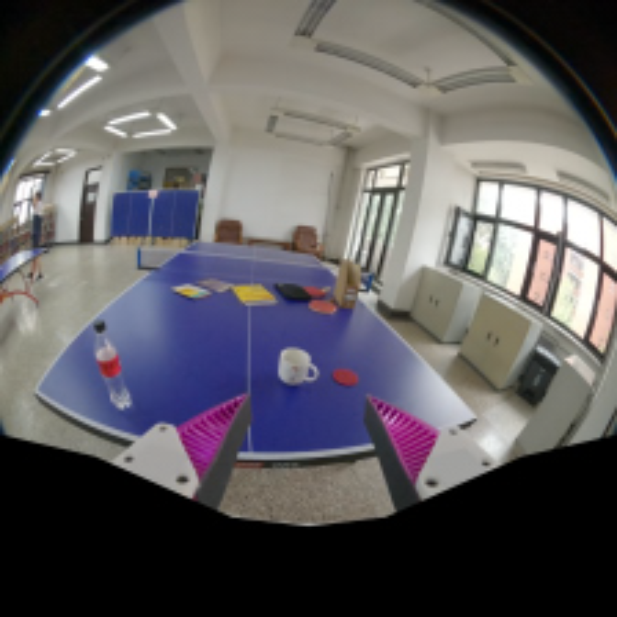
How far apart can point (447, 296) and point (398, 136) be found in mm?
3618

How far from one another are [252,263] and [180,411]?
176.2cm

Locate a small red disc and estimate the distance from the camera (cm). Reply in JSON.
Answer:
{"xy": [348, 378], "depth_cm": 80.2}

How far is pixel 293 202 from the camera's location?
21.087ft

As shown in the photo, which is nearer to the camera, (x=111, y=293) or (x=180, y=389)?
(x=180, y=389)

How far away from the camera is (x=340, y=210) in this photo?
6.762m

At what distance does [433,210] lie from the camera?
3.214 meters

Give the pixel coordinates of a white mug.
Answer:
(296, 364)

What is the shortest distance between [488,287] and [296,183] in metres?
5.559

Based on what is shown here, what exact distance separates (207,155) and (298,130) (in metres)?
4.152

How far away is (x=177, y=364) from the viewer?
2.242ft

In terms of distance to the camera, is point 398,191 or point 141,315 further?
point 398,191

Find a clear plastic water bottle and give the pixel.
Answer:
(111,370)

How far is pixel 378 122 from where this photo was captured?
274.3 centimetres

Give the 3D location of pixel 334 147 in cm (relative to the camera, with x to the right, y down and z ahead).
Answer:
(76.2, -475.2, 596.0)

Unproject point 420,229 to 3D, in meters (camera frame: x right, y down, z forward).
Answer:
(1.708, -1.197, 3.293)

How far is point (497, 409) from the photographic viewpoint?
1745 mm

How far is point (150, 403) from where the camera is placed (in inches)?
19.67

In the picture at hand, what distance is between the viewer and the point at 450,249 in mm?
3653

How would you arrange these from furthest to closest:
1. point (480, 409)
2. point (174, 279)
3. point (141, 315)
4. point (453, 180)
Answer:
point (453, 180)
point (480, 409)
point (174, 279)
point (141, 315)

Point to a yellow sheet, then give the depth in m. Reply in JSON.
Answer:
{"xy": [252, 296], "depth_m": 1.337}
